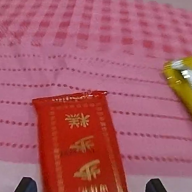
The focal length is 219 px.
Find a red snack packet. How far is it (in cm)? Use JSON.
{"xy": [85, 162], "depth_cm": 14.0}
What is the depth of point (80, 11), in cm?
27.7
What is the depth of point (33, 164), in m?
0.151
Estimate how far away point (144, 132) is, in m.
0.172
